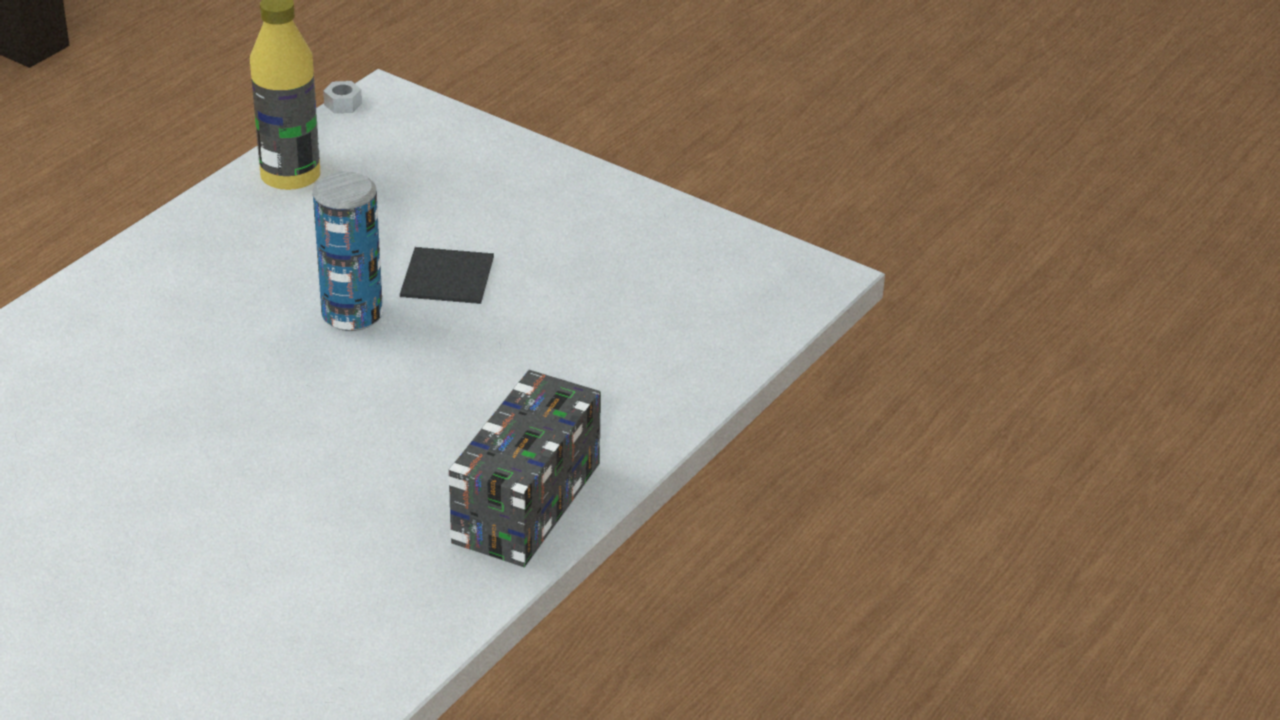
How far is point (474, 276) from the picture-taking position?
6.742 ft

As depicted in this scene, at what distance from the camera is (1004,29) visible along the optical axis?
157.41 inches

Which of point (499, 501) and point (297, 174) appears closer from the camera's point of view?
point (499, 501)

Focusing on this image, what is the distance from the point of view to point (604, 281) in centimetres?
206.1

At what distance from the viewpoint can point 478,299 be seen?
2028mm

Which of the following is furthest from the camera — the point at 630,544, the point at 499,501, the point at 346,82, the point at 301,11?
the point at 301,11

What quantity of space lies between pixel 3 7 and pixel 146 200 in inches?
19.67

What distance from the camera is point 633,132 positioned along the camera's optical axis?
3.707m

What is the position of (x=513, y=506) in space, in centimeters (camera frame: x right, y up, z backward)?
(-9.4, -10.9, -173.1)

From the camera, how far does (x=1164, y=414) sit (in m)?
3.174

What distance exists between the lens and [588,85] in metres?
3.817

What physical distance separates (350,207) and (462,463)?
28.5cm

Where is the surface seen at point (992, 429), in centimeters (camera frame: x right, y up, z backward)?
(47.6, -9.4, -313.9)

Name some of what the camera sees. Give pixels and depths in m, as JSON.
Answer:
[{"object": "tile", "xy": [447, 275], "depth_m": 2.055}, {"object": "can", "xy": [348, 250], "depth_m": 1.937}]

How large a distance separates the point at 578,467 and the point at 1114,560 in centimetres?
130.7

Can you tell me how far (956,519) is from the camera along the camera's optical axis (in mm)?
2993

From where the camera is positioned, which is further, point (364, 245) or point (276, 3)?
point (276, 3)

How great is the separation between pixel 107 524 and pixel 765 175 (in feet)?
6.457
